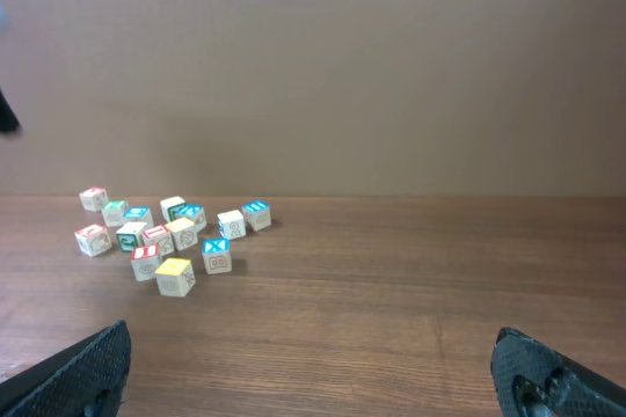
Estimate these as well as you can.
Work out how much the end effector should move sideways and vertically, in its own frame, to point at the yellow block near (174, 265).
To center the yellow block near (174, 265) on the tool axis, the gripper moves 15.2 centimeters to the left and 15.7 centimeters down.
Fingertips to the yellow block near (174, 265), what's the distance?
Around 35.0 centimeters, I'd say.
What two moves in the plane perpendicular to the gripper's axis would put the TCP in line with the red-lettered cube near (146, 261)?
It's 19.3 centimeters to the left and 16.5 centimeters down.
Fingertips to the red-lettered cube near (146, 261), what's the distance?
Around 38.9 centimeters, I'd say.
